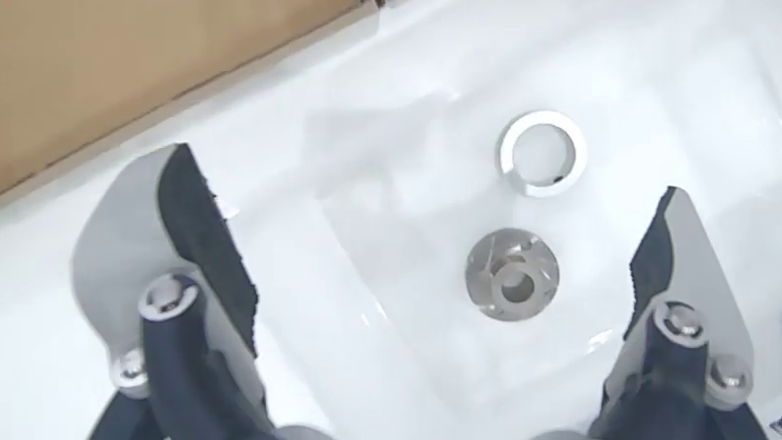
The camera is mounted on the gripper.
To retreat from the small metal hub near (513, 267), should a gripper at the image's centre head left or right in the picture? left
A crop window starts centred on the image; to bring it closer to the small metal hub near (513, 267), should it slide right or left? right
